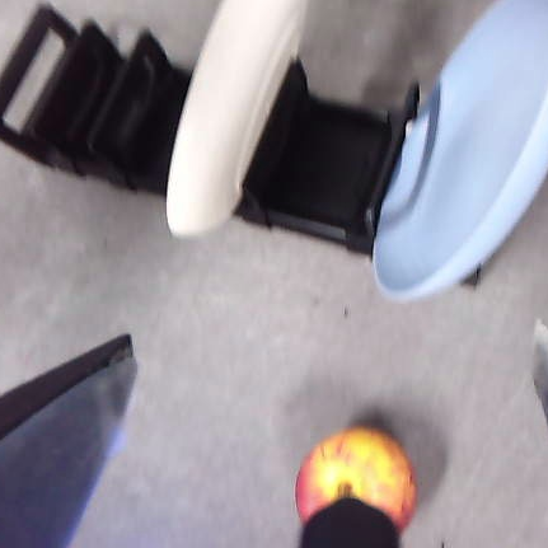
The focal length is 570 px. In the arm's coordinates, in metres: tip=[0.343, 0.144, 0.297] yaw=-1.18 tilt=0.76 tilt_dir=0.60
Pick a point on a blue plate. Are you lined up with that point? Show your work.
Blue plate: at (483, 140)
Where the gripper would land if lowered straight down: (413, 424)
Error right in the image ≈ 0.053 m
Error up in the image ≈ 0.164 m
Image right, in the arm's axes = (cos(yaw), sin(yaw)) = (cos(-1.18), sin(-1.18)) = (0.381, -0.925)
Image up, in the arm's axes = (-sin(yaw), cos(yaw)) = (0.925, 0.381)
Move = error right × image right + error up × image up = 0.053 × (0.381, -0.925) + 0.164 × (0.925, 0.381) = (0.172, 0.013) m
Target = tip + move = (0.343, 0.144) + (0.172, 0.013) = (0.515, 0.157) m
Distance to move = √(0.172² + 0.013²) = 0.172 m
Lined up (within 0.02 m)? 0.172 ≥ 0.02, so no
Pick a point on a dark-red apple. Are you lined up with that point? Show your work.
Dark-red apple: at (355, 473)
Where the gripper would land if lowered straight down: (413, 424)
Error right in the image ≈ -0.031 m
Error up in the image ≈ -0.030 m
Image right, in the arm's axes = (cos(yaw), sin(yaw)) = (cos(-1.18), sin(-1.18)) = (0.381, -0.925)
Image up, in the arm's axes = (-sin(yaw), cos(yaw)) = (0.925, 0.381)
Move = error right × image right + error up × image up = -0.031 × (0.381, -0.925) + (-0.030) × (0.925, 0.381) = (-0.040, 0.017) m
Target = tip + move = (0.343, 0.144) + (-0.040, 0.017) = (0.303, 0.161) m
Distance to move = √((-0.040)² + 0.017²) = 0.043 m
Lined up (within 0.02 m)? 0.043 ≥ 0.02, so no
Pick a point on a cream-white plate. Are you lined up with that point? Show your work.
Cream-white plate: at (239, 84)
Where the gripper would land if lowered straight down: (413, 424)
Error right in the image ≈ -0.074 m
Error up in the image ≈ 0.158 m
Image right, in the arm's axes = (cos(yaw), sin(yaw)) = (cos(-1.18), sin(-1.18)) = (0.381, -0.925)
Image up, in the arm's axes = (-sin(yaw), cos(yaw)) = (0.925, 0.381)
Move = error right × image right + error up × image up = -0.074 × (0.381, -0.925) + 0.158 × (0.925, 0.381) = (0.118, 0.129) m
Target = tip + move = (0.343, 0.144) + (0.118, 0.129) = (0.461, 0.273) m
Distance to move = √(0.118² + 0.129²) = 0.175 m
Lined up (within 0.02 m)? 0.175 ≥ 0.02, so no
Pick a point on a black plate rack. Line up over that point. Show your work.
Black plate rack: at (319, 173)
Where the gripper would land if lowered straight down: (413, 424)
Error right in the image ≈ -0.067 m
Error up in the image ≈ 0.189 m
Image right, in the arm's axes = (cos(yaw), sin(yaw)) = (cos(-1.18), sin(-1.18)) = (0.381, -0.925)
Image up, in the arm's axes = (-sin(yaw), cos(yaw)) = (0.925, 0.381)
Move = error right × image right + error up × image up = -0.067 × (0.381, -0.925) + 0.189 × (0.925, 0.381) = (0.149, 0.134) m
Target = tip + move = (0.343, 0.144) + (0.149, 0.134) = (0.492, 0.278) m
Distance to move = √(0.149² + 0.134²) = 0.200 m
Already lined up (within 0.02 m)? 0.200 ≥ 0.02, so no
